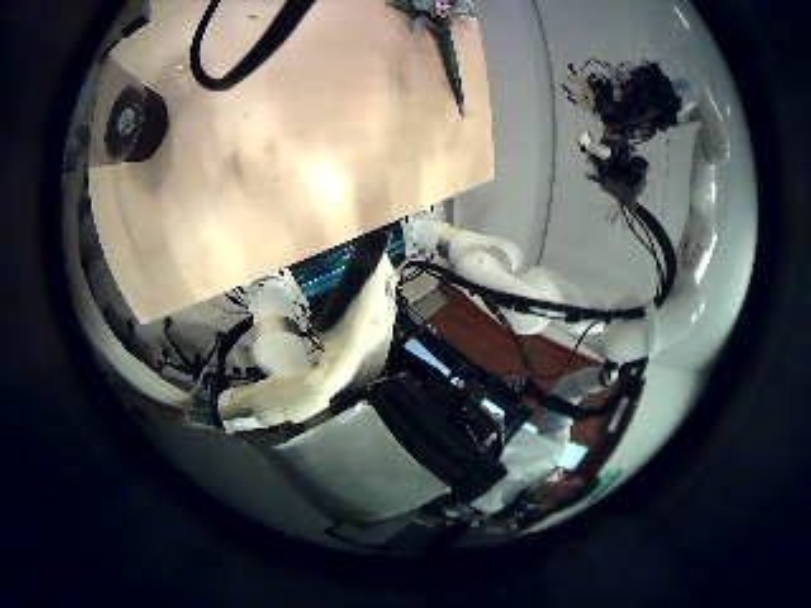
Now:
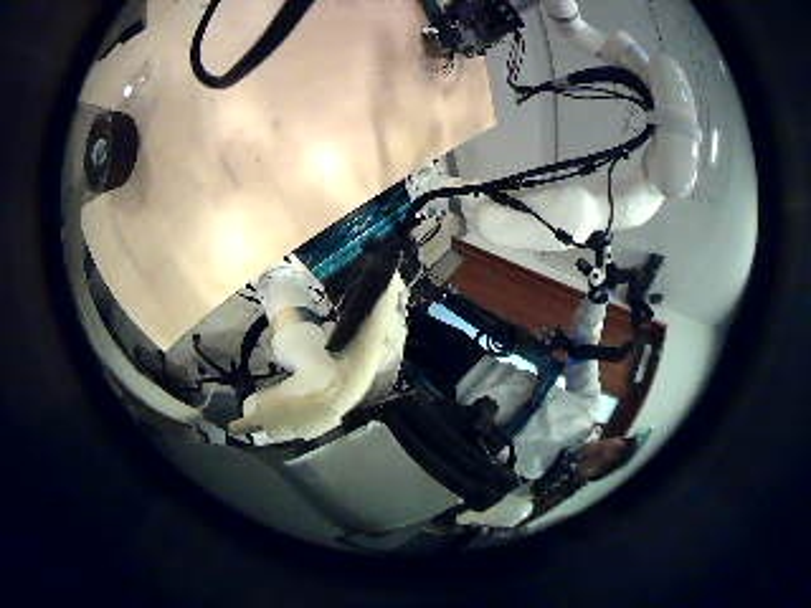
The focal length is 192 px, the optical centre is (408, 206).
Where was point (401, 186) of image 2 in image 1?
[397, 224]
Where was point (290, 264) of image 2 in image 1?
[282, 276]
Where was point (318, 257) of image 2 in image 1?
[308, 275]
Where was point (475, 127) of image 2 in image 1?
[474, 177]
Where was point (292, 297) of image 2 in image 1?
[279, 307]
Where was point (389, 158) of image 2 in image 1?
[391, 197]
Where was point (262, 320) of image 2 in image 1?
[246, 323]
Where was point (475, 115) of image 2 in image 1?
[475, 167]
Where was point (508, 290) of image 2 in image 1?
[487, 336]
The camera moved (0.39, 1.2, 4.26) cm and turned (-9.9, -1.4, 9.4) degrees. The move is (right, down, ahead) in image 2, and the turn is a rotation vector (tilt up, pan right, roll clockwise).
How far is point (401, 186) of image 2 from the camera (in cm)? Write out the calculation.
Same point in image 1: (397, 224)
Lens distortion: small
With the camera's turn undone = (397, 224) rotated by (9.9, 1.4, -9.4) degrees = (402, 192)
Shift in y = 192 - 186 = 6 px, too small to triangulate
Depth ≈ 51.5 cm
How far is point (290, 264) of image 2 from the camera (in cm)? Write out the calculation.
Same point in image 1: (282, 276)
Lens distortion: too large to triangulate
Depth ≈ 36.1 cm
